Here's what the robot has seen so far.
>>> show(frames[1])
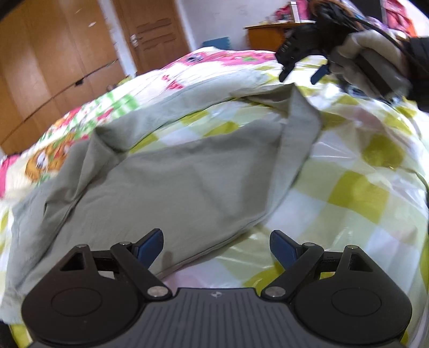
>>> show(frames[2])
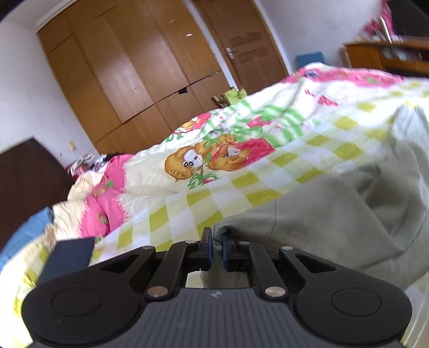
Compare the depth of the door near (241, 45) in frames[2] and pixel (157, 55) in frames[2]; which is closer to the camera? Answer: Pixel (157, 55) in frames[2]
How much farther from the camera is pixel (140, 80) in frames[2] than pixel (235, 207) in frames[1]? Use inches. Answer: 61.3 inches
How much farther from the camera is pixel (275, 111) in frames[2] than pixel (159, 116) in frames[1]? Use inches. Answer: 13.4 inches
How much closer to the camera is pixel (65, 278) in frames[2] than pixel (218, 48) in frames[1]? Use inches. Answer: 81.8 inches
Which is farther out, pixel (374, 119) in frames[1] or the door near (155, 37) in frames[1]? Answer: The door near (155, 37) in frames[1]
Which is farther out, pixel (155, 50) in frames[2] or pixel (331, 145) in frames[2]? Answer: Pixel (155, 50) in frames[2]
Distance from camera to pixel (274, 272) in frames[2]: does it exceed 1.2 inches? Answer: Yes
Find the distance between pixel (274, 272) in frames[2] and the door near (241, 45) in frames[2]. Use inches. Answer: 117.8 inches
